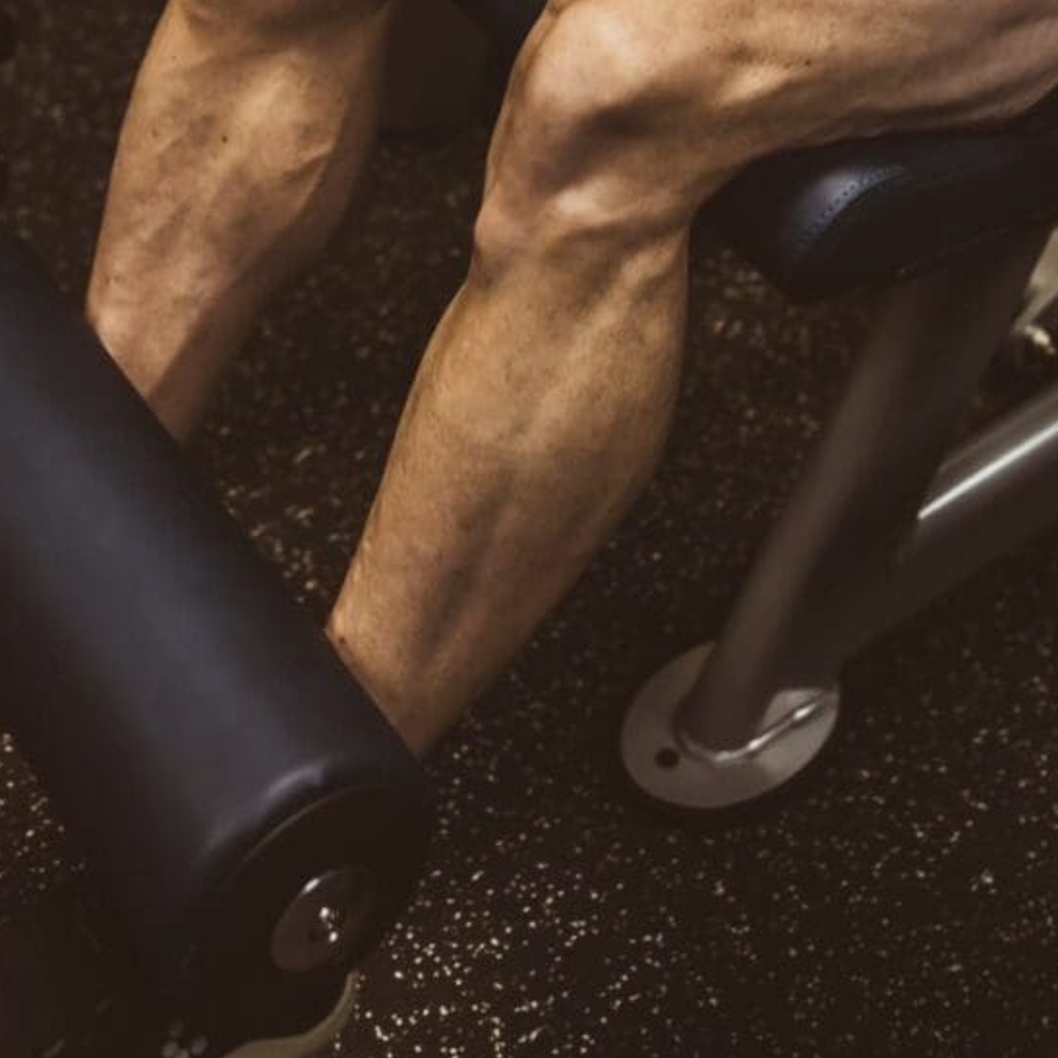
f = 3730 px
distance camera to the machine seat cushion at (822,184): 1.73 meters
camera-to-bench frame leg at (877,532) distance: 1.97 meters
